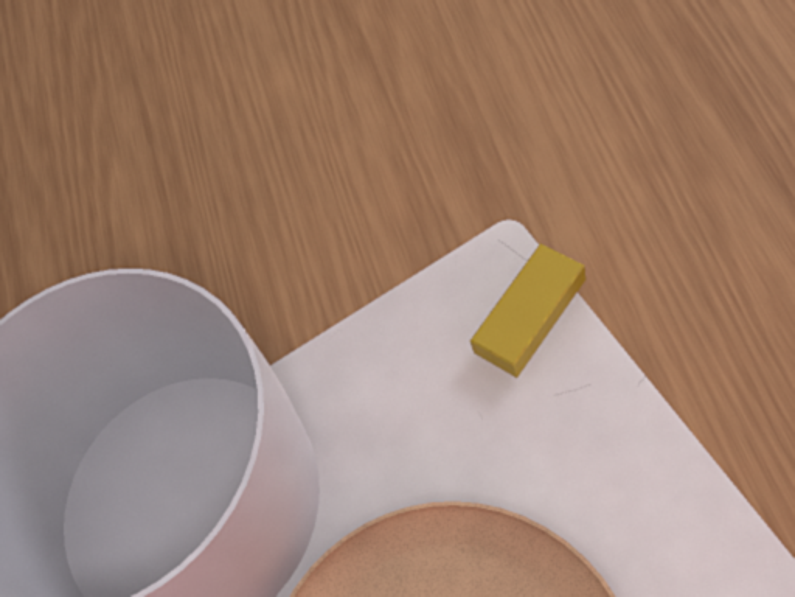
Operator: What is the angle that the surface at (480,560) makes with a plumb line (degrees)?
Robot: 90 deg
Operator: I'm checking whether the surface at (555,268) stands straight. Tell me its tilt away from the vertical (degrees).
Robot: 90 deg
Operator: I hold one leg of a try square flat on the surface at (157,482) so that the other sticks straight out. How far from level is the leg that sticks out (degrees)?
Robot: 90 deg
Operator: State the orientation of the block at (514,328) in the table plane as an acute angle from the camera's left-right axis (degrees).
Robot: 53 deg
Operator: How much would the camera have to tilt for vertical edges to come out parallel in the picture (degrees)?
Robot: 60 deg
